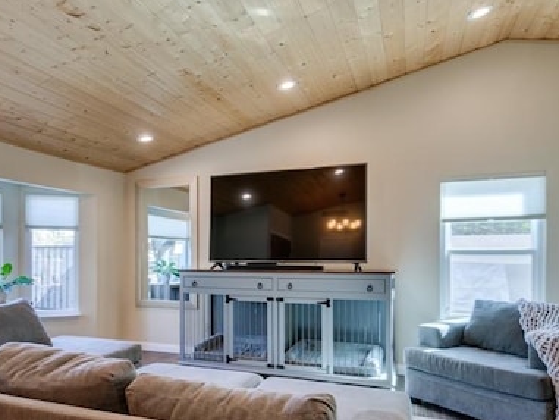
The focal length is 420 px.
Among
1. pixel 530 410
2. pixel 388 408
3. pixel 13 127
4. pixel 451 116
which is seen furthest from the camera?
pixel 451 116

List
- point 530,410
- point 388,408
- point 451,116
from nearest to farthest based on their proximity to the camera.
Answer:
1. point 388,408
2. point 530,410
3. point 451,116

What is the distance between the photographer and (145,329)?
16.9 ft

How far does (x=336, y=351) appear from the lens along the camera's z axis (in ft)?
12.9

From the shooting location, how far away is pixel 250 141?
496 cm

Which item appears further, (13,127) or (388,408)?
(13,127)

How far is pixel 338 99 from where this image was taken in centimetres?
466

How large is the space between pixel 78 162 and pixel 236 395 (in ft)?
14.2

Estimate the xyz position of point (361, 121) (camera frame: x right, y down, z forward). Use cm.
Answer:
(84, -91, 458)

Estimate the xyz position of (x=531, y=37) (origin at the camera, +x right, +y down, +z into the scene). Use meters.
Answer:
(2.24, -1.52, 4.14)

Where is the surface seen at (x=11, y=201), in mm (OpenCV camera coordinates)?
(-3045, -89, 4458)

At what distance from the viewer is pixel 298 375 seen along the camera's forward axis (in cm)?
388

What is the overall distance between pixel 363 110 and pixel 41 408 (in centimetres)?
409

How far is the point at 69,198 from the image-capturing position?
4886 millimetres

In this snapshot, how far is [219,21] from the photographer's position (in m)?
2.91

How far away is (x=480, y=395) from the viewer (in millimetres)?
3022

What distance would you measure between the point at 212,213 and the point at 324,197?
50.9 inches

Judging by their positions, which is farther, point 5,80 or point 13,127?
point 13,127

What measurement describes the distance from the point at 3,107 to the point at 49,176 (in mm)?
1182

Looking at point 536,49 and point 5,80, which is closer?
point 5,80

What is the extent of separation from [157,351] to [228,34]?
379 centimetres

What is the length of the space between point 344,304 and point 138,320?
110 inches

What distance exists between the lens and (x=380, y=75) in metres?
4.37
